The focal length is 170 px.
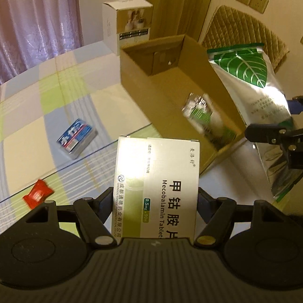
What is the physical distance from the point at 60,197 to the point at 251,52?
0.406 metres

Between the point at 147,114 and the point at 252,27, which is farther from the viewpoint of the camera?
the point at 252,27

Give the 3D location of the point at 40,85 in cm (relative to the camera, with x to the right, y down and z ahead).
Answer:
(-35.6, -20.8, 44.8)

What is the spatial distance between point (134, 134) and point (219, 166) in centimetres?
21.0

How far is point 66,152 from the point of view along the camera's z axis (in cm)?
34.5

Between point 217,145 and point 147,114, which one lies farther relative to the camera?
point 147,114

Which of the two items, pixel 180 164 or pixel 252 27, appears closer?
pixel 180 164

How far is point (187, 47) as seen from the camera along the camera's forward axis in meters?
0.441

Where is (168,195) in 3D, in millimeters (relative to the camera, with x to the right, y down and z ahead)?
(13, 35, 137)

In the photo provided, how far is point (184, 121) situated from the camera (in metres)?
0.284

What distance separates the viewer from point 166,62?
48.1cm

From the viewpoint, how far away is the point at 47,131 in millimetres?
382

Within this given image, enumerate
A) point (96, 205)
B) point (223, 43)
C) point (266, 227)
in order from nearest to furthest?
point (266, 227) < point (96, 205) < point (223, 43)

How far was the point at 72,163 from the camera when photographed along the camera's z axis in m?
0.355

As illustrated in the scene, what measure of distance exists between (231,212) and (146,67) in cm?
46.5

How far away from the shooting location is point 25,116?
1.289ft

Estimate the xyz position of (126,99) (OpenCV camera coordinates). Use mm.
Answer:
(-68, -136, 447)

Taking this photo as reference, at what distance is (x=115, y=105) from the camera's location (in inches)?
17.16

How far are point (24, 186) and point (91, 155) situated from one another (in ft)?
0.591

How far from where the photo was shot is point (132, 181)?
0.139 meters

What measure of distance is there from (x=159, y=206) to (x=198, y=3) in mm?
963

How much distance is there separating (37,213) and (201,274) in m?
0.083

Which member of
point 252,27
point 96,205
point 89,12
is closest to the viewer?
point 96,205
